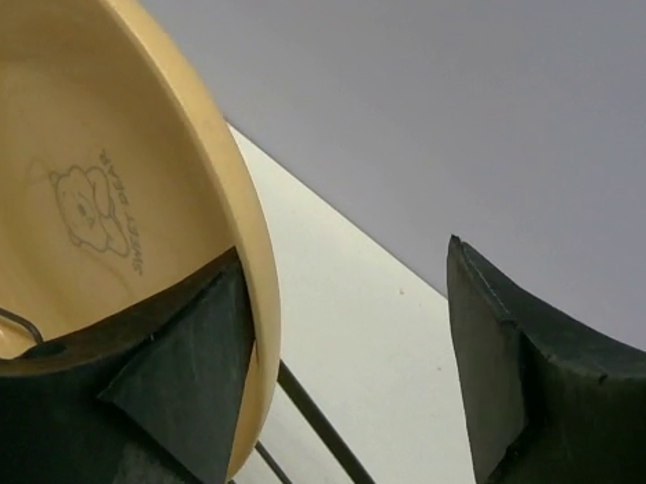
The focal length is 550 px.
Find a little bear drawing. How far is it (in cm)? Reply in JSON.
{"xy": [86, 202], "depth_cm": 18.1}
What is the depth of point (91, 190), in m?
0.18
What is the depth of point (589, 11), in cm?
40.1
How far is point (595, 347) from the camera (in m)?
0.08
